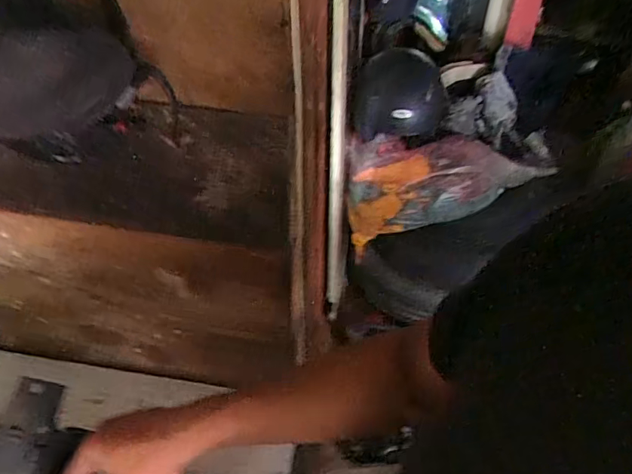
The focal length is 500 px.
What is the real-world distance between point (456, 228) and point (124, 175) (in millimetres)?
1127

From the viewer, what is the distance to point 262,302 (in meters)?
0.724

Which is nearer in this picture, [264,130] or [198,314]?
[264,130]

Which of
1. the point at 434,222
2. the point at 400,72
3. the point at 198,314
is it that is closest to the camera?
the point at 198,314

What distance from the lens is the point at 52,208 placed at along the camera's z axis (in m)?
0.626

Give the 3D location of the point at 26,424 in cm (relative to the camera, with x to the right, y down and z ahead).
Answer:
(-28.7, 18.6, 49.8)

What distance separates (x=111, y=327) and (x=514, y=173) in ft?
3.826

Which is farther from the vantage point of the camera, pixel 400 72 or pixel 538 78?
pixel 538 78

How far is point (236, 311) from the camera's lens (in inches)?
29.03

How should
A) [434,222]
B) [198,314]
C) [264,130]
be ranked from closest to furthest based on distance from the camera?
[264,130]
[198,314]
[434,222]

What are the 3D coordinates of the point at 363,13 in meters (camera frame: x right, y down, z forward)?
(0.132, -0.626, 1.414)

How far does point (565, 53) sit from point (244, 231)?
1.406m

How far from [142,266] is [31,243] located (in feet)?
0.510

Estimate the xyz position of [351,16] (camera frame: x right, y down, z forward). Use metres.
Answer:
(0.098, -0.602, 1.374)

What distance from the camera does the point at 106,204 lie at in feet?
1.965

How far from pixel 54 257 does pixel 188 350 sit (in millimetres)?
248

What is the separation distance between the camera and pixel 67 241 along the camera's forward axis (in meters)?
0.672

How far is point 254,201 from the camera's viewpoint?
0.580m

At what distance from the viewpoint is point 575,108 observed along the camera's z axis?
1611 millimetres

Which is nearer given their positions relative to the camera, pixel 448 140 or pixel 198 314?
pixel 198 314

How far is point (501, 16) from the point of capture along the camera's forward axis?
1658 mm

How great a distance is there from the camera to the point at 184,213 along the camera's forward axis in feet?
1.957

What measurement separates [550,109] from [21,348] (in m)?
1.541
